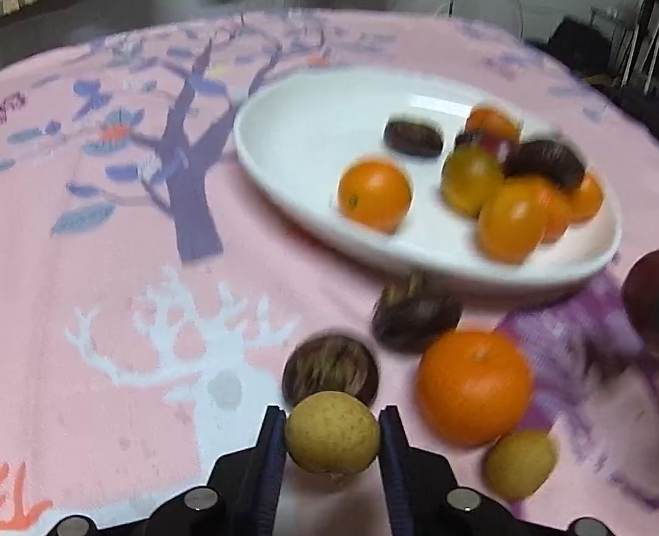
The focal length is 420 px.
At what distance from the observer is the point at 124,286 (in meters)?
0.192

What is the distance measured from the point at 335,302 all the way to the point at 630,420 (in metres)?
0.160

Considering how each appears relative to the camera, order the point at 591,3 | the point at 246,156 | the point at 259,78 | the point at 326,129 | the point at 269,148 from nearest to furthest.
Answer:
the point at 246,156, the point at 269,148, the point at 326,129, the point at 259,78, the point at 591,3

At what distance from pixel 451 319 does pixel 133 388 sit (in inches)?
5.22

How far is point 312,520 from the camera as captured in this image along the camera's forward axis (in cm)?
12.6

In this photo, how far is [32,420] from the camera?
0.444ft

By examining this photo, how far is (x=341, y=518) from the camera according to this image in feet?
0.419

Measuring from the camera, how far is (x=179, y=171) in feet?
0.856

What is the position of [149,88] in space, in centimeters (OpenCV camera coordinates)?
(-17.2, -17.8, 35.9)

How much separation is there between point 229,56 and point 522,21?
1.169 m

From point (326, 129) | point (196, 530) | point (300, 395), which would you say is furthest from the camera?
point (326, 129)

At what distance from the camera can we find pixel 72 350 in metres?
0.163

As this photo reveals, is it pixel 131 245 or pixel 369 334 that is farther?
pixel 131 245

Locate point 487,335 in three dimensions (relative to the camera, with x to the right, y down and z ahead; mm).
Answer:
(58, 24, 147)

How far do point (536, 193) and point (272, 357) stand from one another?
0.555ft

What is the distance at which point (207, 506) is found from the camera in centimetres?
7.1

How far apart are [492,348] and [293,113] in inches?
8.82

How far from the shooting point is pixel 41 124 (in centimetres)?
31.3

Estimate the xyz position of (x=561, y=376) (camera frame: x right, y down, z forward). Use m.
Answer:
(0.112, 0.049, 0.177)

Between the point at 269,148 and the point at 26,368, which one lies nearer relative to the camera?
the point at 26,368

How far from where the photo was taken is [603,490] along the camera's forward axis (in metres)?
0.135

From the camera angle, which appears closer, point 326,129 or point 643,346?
point 643,346
